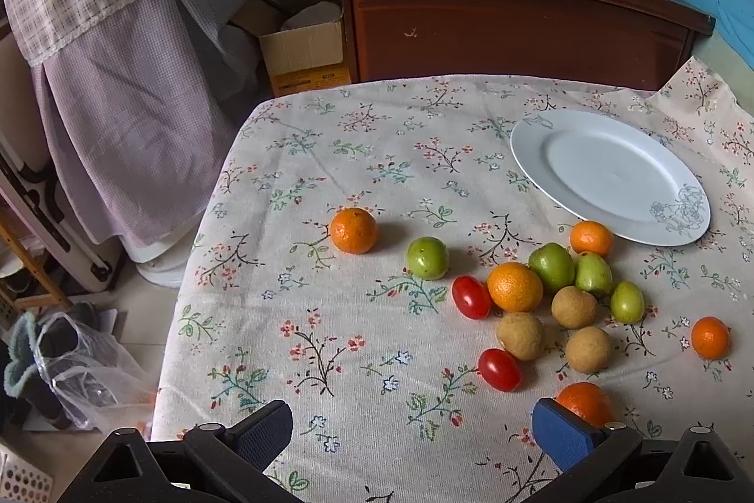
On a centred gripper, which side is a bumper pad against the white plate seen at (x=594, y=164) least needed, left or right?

Left

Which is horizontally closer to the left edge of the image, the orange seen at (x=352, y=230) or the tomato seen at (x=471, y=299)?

The orange

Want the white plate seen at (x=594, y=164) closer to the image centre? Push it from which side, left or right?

Right

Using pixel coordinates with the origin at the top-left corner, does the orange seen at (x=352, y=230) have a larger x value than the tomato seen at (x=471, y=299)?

No

